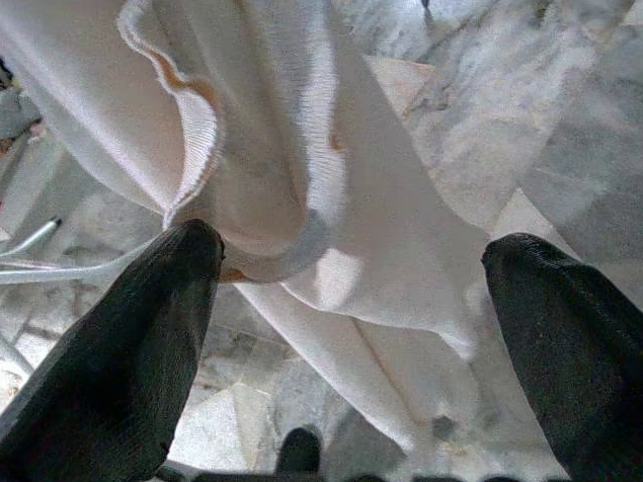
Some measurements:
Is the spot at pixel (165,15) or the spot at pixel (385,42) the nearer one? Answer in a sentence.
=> That would be the spot at pixel (165,15).
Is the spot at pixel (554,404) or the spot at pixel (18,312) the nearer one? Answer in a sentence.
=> That would be the spot at pixel (554,404).
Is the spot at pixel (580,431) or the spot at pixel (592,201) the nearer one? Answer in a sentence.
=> That would be the spot at pixel (580,431).
